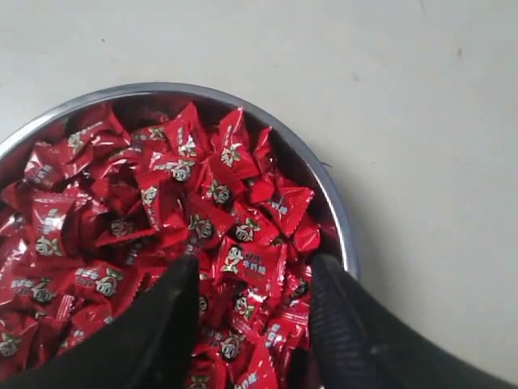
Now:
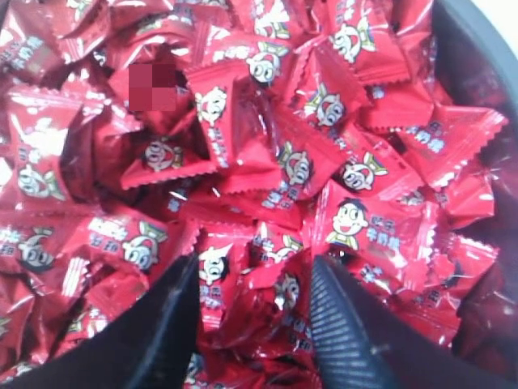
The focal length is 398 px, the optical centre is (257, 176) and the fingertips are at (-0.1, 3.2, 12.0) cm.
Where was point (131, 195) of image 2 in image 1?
[102, 254]
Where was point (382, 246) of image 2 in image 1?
[254, 271]
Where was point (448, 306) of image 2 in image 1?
[300, 306]
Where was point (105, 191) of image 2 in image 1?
[86, 253]
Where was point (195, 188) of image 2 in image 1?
[143, 248]
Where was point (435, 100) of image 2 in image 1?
[277, 185]
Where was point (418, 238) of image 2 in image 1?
[278, 266]
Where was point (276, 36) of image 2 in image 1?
[189, 155]
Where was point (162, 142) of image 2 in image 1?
[122, 220]
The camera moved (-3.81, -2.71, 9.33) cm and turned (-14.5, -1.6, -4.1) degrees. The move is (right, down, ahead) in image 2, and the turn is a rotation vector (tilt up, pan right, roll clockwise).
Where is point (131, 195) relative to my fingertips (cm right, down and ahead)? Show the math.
In image 1: (102, 254)
Lens distortion: small
Without the rotation = (102, 254) rotated by (14.5, 1.6, 4.1) degrees = (115, 141)
Disparity in y = 141 - 195 = -54 px
Pixels from centre = 141 - 176 = -35 px
Depth = (focal length * move down - pixels from centre * move ahead) / disparity = (398 * (-2.71) - (-35) * 9.33) / (-54) = (-1078.58 - (-326.55)) / (-54) = -752.03 / (-54) = 13.9 cm
Right of the camera = (x - centre x) * depth / focal length = (131 - 257) * 13.9 / 398 = -4.4 cm
Down from the camera = (y - centre y) * depth / focal length = (195 - 176) * 13.9 / 398 = 0.7 cm
From the fingertips = (right, down, depth) - fingertips = (-4.4, 0.7, 13.9) - (-0.1, 3.2, 12.0) = (-4.3, -2.5, 1.9) cm
Between the fingers? no
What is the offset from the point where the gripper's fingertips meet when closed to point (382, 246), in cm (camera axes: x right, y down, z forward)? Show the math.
In image 1: (254, 271)
Lens distortion: small
Without the rotation = (254, 271) rotated by (14.5, 1.6, 4.1) degrees = (262, 169)
Disparity in x = 262 - 382 = -120 px
Pixels from centre = 262 - 257 = 5 px
Depth = (focal length * move right - pixels from centre * move ahead) / disparity = (398 * (-3.81) - 5 * 9.33) / (-120) = (-1516.38 - 46.65) / (-120) = -1563.03 / (-120) = 13.0 cm
Right of the camera = (x - centre x) * depth / focal length = (382 - 257) * 13.0 / 398 = 4.1 cm
Down from the camera = (y - centre y) * depth / focal length = (246 - 176) * 13.0 / 398 = 2.3 cm
From the fingertips = (right, down, depth) - fingertips = (4.1, 2.3, 13.0) - (-0.1, 3.2, 12.0) = (4.2, -0.9, 1.0) cm
Between the fingers? maybe
